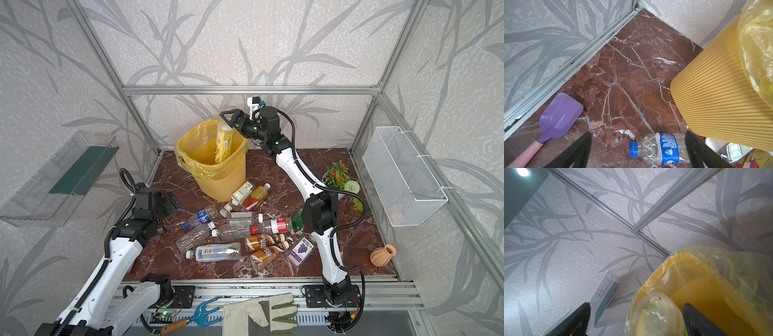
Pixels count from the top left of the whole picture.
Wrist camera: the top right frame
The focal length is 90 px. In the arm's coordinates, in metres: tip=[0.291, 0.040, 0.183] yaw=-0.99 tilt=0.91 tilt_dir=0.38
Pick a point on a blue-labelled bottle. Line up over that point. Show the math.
Blue-labelled bottle: pixel (662, 148)
Spot straight below the gripper: (621, 132)
Gap right in the picture ≈ 0.094 m
Gap up in the picture ≈ -0.032 m
Picture right, in the arm's axes = (cos(yaw), sin(yaw)) = (cos(-0.99), sin(-0.99)) = (0.549, -0.836)
Picture up, in the arm's axes = (-sin(yaw), cos(yaw)) = (0.836, 0.549)
Move = gap right × picture right + gap up × picture up = 0.094 × (0.549, -0.836) + (-0.032) × (0.836, 0.549) = (0.025, -0.096) m
Goal = tip + move = (0.291, 0.040) + (0.025, -0.096) = (0.316, -0.056) m
Distance to move = √(0.025² + (-0.096)²) = 0.099 m
Lined up before the move (within 0.02 m)? 0.099 ≥ 0.02, so no
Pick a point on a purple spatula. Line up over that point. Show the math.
Purple spatula: pixel (559, 114)
Spot straight below the gripper: (621, 132)
Gap right in the picture ≈ -0.148 m
Gap up in the picture ≈ 0.037 m
Picture right, in the arm's axes = (cos(yaw), sin(yaw)) = (cos(-0.99), sin(-0.99)) = (0.549, -0.836)
Picture up, in the arm's axes = (-sin(yaw), cos(yaw)) = (0.836, 0.549)
Move = gap right × picture right + gap up × picture up = -0.148 × (0.549, -0.836) + 0.037 × (0.836, 0.549) = (-0.050, 0.144) m
Goal = tip + move = (0.291, 0.040) + (-0.050, 0.144) = (0.241, 0.184) m
Distance to move = √((-0.050)² + 0.144²) = 0.152 m
Lined up before the move (within 0.02 m)? 0.152 ≥ 0.02, so no
